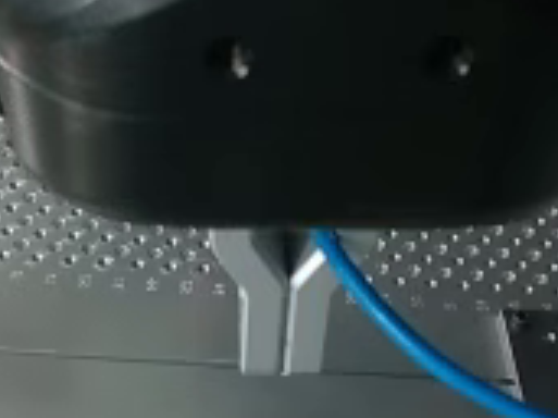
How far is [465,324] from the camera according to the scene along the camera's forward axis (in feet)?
1.938

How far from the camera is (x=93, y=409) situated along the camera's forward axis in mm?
510

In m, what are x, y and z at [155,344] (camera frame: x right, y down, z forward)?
(-0.069, 0.075, 0.546)

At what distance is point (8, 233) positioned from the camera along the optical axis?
59.1cm

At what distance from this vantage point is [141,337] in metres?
0.548

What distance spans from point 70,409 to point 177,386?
0.059 metres

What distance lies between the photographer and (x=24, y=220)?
0.600 metres

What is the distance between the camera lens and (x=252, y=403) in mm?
529

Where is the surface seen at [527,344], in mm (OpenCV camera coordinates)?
(144, 79, 582)

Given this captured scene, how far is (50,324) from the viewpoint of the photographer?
0.545 m

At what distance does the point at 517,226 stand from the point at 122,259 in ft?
0.846

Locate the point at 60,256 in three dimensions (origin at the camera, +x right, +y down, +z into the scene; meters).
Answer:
(-0.130, 0.028, 0.583)

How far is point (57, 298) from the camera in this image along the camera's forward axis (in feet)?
1.836

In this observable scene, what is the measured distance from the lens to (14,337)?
535 millimetres
